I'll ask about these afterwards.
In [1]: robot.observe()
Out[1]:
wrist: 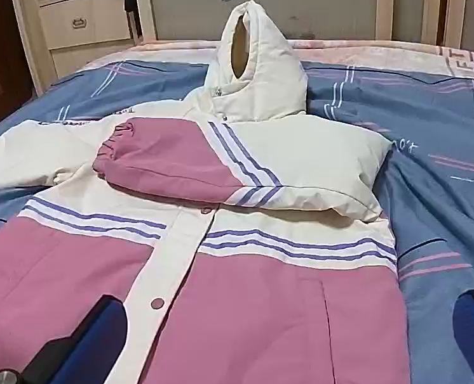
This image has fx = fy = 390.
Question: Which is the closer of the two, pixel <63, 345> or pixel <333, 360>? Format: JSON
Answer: {"answer": "pixel <63, 345>"}

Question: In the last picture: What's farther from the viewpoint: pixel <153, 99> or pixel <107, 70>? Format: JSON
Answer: {"answer": "pixel <107, 70>"}

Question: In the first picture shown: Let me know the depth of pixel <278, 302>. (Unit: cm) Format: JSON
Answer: {"answer_cm": 38.1}

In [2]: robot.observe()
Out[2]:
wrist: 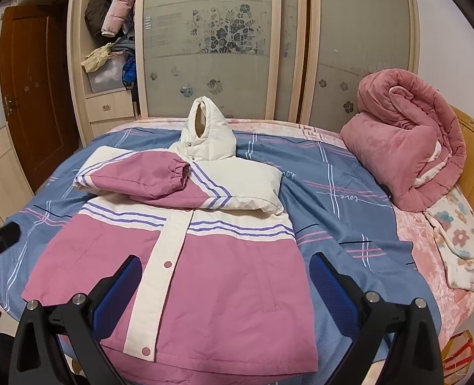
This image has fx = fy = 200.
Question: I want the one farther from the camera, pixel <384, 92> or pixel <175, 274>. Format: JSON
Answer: {"answer": "pixel <384, 92>"}

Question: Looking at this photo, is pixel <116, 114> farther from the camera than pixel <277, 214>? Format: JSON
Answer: {"answer": true}

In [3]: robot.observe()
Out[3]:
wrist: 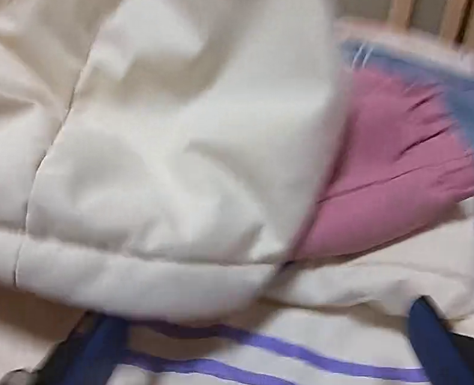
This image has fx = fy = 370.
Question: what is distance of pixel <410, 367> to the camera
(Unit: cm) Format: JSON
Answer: {"answer_cm": 16.2}

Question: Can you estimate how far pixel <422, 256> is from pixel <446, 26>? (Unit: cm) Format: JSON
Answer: {"answer_cm": 90.0}

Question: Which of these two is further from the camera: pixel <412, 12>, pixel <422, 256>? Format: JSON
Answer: {"answer": "pixel <412, 12>"}

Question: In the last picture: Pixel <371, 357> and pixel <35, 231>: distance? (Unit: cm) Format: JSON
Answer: {"answer_cm": 16.2}

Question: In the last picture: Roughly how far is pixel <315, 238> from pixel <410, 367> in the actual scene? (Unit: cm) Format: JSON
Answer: {"answer_cm": 8.9}

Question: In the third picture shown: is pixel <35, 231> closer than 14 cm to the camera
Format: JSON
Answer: {"answer": true}

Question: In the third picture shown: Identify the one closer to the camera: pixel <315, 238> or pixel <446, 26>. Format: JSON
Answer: {"answer": "pixel <315, 238>"}

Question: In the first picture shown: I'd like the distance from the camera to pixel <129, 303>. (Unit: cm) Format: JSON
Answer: {"answer_cm": 39.9}

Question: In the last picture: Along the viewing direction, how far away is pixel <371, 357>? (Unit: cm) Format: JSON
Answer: {"answer_cm": 16.7}

